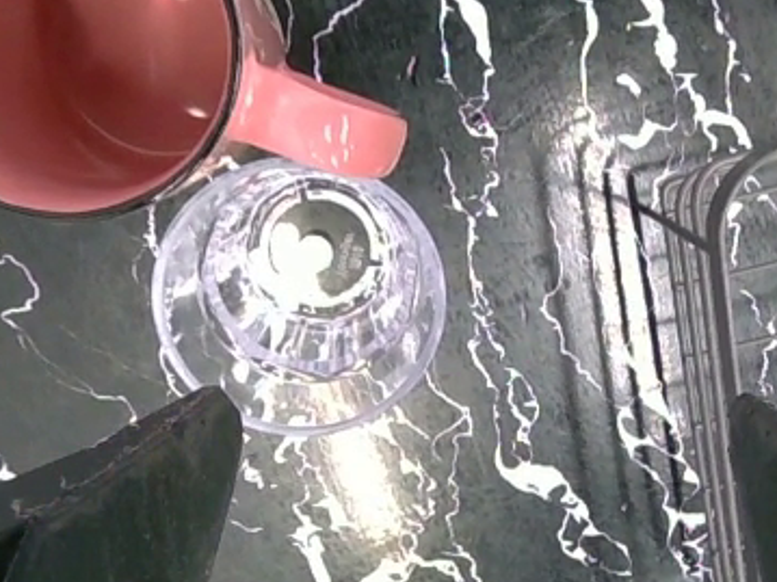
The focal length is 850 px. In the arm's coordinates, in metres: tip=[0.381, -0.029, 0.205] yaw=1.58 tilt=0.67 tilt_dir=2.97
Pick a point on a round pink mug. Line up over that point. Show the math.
Round pink mug: at (66, 42)
Where the gripper would land: (425, 248)
Gap right in the image ≈ -0.124 m
Gap up in the image ≈ 0.074 m
Image right, in the arm's axes = (cos(yaw), sin(yaw)) = (cos(1.58), sin(1.58)) = (-0.009, 1.000)
Image up, in the arm's axes = (-sin(yaw), cos(yaw)) = (-1.000, -0.009)
Move = gap right · image right + gap up · image up = -0.124 · (-0.009, 1.000) + 0.074 · (-1.000, -0.009) = (-0.073, -0.125) m
Goal = tip + move = (0.381, -0.029) + (-0.073, -0.125) = (0.308, -0.154) m
Distance to move = √((-0.073)² + (-0.125)²) = 0.145 m
Lined up before the move (within 0.02 m)? 0.145 ≥ 0.02, so no
